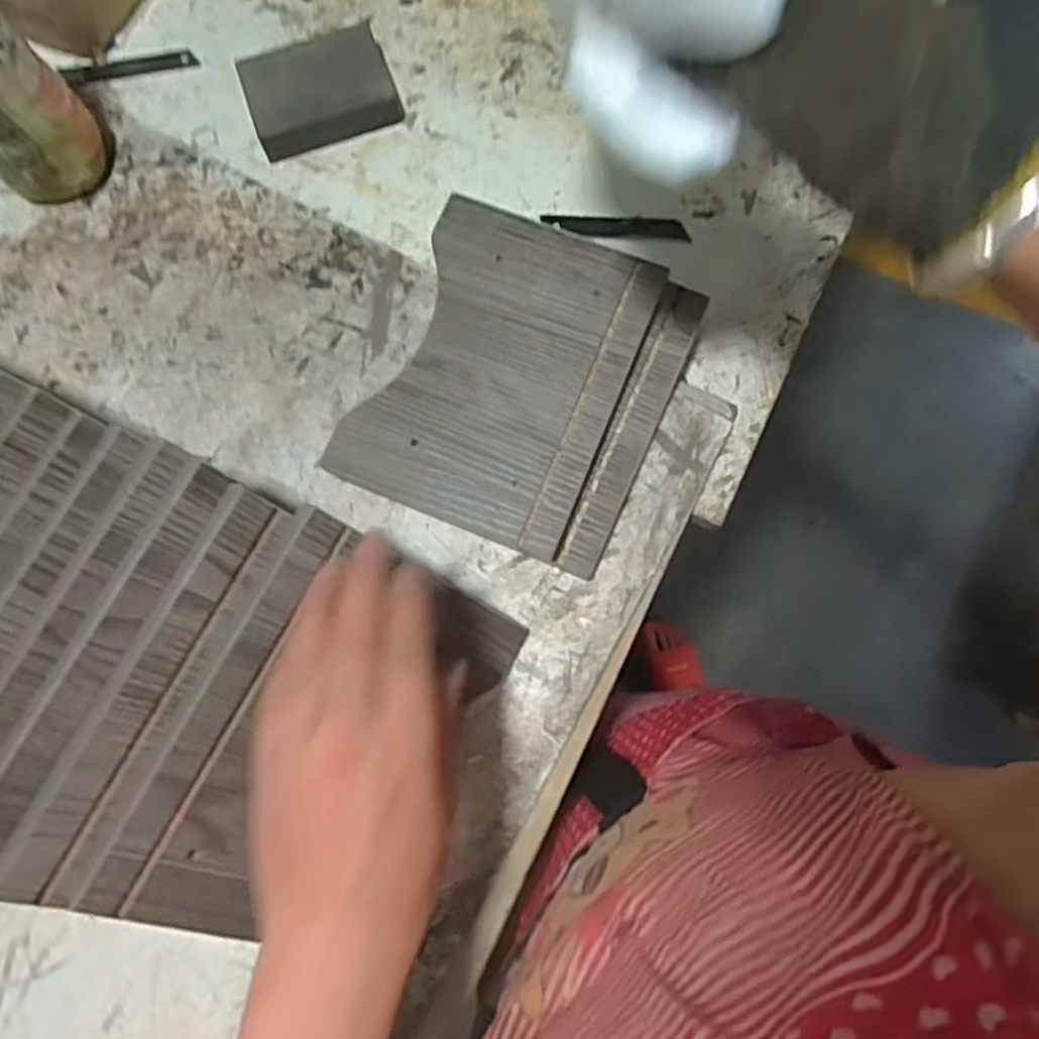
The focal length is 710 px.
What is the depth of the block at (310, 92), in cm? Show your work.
Edge pixels: (250, 113), (390, 70)
True span ~ 10.3 cm
Apparent span = sqrt((390 - 250)**2 + (113 - 70)**2) = 146 px
Depth = focal length * true span / apparent span = 710 * 10.3 / 146 = 50.1 cm
